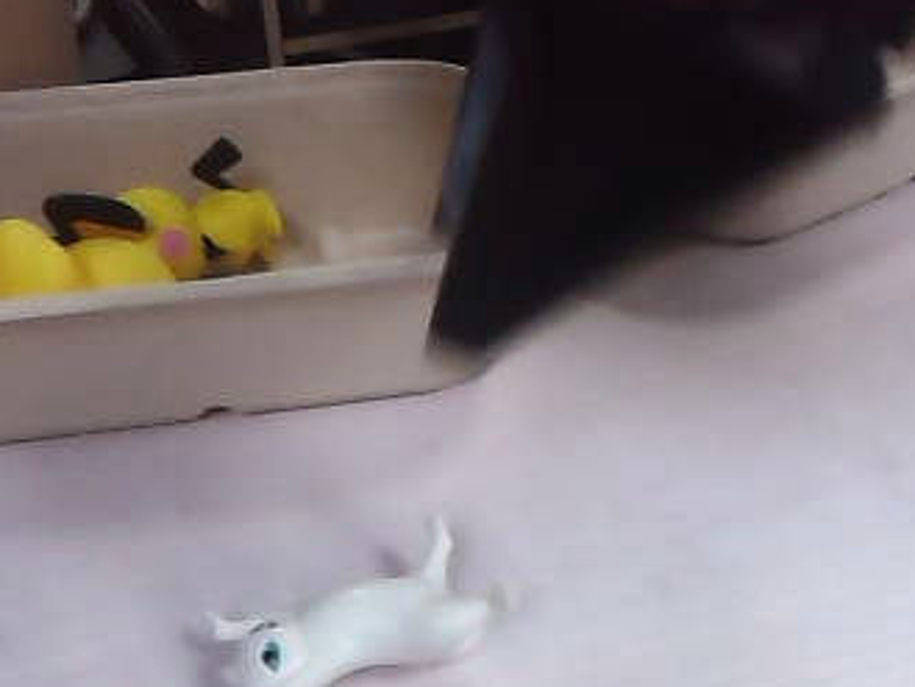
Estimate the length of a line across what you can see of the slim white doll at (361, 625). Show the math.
Physical size: about 5.0 cm
Endpoints: (229, 682), (452, 587)
Size in the image = sqrt((452 - 229)^2 + (682 - 587)^2) = 242 px
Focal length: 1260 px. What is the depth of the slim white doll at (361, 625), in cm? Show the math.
Depth = focal length * physical size / size in the image = 1260 * 5.0 / 242 = 26.0 cm
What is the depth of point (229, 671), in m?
0.25
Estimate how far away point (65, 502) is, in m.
0.29
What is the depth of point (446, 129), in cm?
36.3
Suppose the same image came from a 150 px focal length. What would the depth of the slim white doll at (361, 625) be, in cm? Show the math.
Depth = focal length * physical size / size in the image = 150 * 5.0 / 242 = 3.1 cm
